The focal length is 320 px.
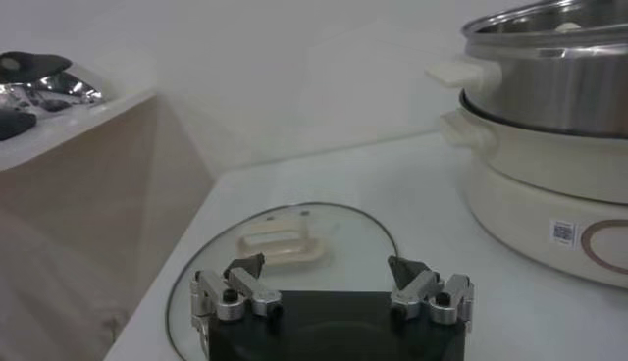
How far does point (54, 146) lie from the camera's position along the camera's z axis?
0.409 meters

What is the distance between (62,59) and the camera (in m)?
0.554

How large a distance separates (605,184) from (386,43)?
16.98 inches

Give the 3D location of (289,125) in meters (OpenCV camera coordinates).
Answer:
(-0.052, -0.115, 0.659)

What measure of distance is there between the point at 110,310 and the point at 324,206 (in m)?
0.855

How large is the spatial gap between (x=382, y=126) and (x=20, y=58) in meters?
0.659

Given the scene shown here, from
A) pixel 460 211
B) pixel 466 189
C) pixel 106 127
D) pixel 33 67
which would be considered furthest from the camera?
pixel 106 127

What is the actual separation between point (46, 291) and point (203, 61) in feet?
2.792

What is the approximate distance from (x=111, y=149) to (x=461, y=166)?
2.306ft

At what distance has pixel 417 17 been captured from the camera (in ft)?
1.820

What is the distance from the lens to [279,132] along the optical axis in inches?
26.30

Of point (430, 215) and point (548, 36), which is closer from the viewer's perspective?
point (548, 36)

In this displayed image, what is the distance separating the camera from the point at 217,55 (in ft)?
1.964

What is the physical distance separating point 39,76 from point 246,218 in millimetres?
429

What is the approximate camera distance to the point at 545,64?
0.230 meters

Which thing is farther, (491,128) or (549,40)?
(491,128)

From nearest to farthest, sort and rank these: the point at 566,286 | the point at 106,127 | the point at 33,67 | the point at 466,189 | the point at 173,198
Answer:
the point at 566,286 → the point at 466,189 → the point at 33,67 → the point at 106,127 → the point at 173,198

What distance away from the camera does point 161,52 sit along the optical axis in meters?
0.599

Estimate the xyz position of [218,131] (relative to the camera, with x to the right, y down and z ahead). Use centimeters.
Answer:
(-20.2, -10.3, 67.2)

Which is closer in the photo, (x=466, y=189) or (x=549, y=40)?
(x=549, y=40)

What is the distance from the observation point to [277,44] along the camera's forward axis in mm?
586

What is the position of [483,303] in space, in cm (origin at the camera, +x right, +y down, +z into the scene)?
(15.6, 11.3, 29.7)

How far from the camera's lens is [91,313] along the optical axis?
96.7 cm
